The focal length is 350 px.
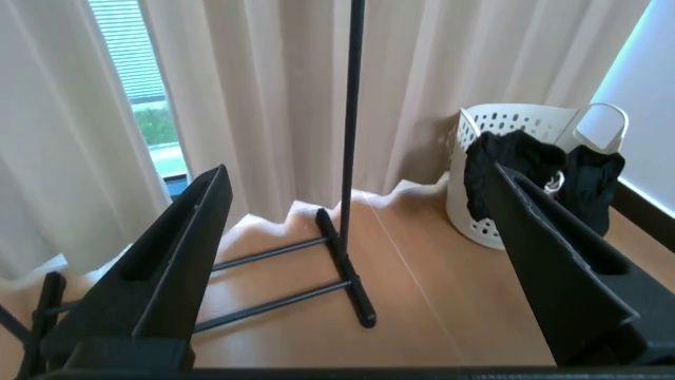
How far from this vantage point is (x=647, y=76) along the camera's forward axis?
1.075 m

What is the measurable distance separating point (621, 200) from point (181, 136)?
1417mm

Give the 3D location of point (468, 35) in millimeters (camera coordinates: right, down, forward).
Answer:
(344, -397, 889)

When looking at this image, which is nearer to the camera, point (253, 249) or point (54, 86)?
point (54, 86)

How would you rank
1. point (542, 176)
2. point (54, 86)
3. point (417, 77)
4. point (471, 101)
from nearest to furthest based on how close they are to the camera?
point (54, 86)
point (542, 176)
point (417, 77)
point (471, 101)

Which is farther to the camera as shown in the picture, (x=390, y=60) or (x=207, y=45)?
(x=390, y=60)

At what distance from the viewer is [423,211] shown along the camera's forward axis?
118.8 centimetres

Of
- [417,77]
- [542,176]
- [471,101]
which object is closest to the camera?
[542,176]

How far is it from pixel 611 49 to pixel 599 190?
57.2 cm

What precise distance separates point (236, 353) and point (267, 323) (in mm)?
97

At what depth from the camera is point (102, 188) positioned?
2.816 ft

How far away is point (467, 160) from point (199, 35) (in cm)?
66.3

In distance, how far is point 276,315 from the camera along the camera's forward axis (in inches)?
34.85

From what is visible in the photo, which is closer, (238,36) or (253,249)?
(238,36)

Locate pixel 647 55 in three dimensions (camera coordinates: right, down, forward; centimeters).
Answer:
(96.2, -41.4, 106.6)

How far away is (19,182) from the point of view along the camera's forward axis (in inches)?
28.38

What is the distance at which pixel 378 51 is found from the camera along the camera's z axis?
0.885 meters

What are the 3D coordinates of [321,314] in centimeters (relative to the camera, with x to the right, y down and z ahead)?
(-3.6, 32.0, 89.1)

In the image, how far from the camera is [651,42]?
41.38 inches

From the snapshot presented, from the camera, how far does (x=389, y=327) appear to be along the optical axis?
0.869m

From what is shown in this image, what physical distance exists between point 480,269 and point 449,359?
0.301 metres

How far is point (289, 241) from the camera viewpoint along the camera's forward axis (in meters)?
1.070

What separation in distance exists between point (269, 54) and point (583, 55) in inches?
39.57
